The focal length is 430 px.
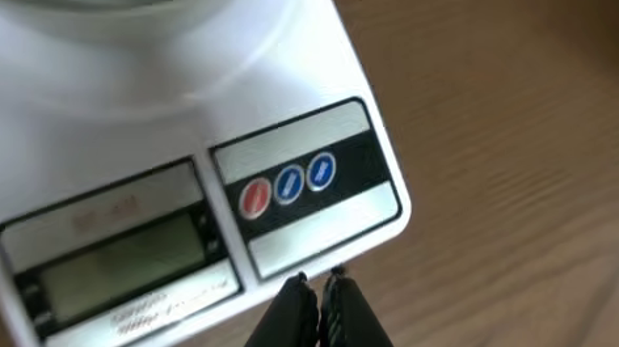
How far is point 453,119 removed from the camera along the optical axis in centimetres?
21.5

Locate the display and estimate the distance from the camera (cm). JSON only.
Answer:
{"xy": [117, 261], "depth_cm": 15.3}

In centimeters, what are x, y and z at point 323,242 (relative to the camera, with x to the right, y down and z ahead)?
(0.6, 2.8, 17.5)

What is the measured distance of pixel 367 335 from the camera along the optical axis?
0.069 m

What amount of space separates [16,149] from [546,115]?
0.246 m

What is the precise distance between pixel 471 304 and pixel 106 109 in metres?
0.179

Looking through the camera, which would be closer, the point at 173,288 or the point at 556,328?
the point at 173,288

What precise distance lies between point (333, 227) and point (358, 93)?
57 millimetres

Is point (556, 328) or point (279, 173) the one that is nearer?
point (279, 173)

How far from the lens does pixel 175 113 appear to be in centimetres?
16.0

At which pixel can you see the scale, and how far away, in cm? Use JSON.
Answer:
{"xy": [295, 63], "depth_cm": 17.4}

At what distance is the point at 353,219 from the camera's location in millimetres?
178

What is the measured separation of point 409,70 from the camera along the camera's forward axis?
213mm

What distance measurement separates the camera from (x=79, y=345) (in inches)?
5.88

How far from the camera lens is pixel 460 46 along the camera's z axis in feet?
0.730

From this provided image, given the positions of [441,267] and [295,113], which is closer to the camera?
[295,113]

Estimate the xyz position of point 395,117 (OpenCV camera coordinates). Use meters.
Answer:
(0.042, -0.028, 0.207)

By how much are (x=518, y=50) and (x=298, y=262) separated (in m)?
0.171

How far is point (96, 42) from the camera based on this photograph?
13.8 cm
